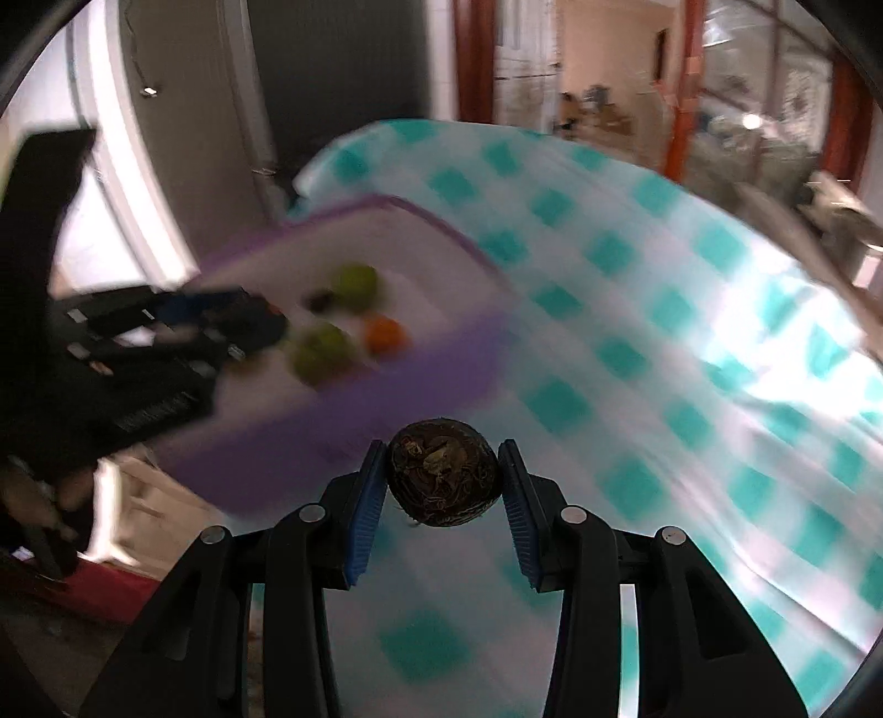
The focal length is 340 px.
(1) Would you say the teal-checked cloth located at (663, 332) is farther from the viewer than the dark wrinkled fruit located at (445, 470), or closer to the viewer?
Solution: farther
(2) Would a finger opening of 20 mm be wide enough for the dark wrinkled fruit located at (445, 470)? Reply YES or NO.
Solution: NO.
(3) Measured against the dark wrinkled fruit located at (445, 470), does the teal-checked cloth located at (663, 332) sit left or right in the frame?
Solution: right
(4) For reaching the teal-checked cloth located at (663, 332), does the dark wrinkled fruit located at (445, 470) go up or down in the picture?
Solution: up
